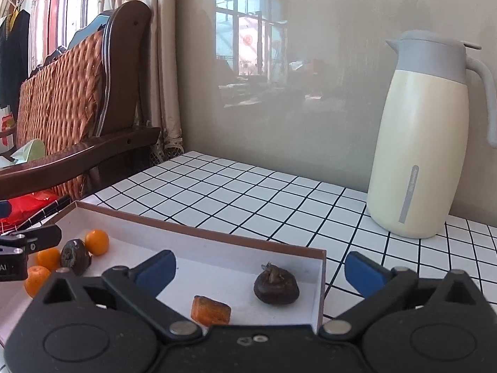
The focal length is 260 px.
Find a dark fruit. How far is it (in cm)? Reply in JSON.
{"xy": [276, 286], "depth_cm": 22.4}
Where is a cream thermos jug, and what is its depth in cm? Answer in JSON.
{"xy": [420, 150], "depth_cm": 27.1}
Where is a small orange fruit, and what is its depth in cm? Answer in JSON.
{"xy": [96, 241], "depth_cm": 26.7}
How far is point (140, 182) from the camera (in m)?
0.468
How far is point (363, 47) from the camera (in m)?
0.377
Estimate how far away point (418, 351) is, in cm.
4.3
